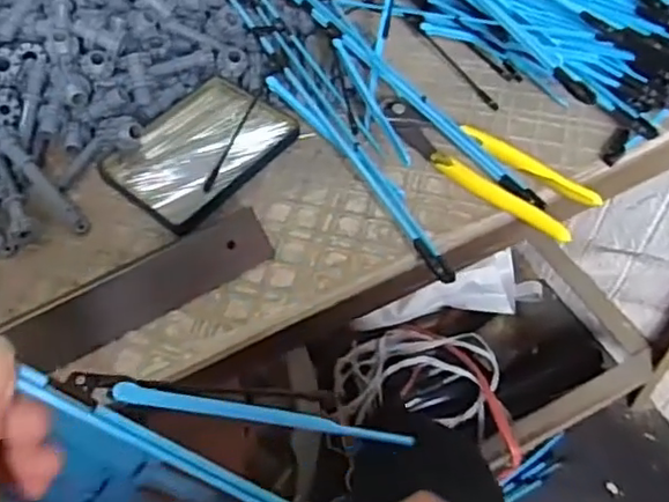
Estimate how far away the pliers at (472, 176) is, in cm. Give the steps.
Edge pixels: (394, 99), (589, 208)
Actual span across the line of sight ≈ 15.6 cm
Span in pixels = √((589 − 394)² + (208 − 99)²) = 223 px
Focal length ≈ 680 px
Distance = focal length × actual span / span in pixels = 680 × 15.6 / 223 = 47.6 cm
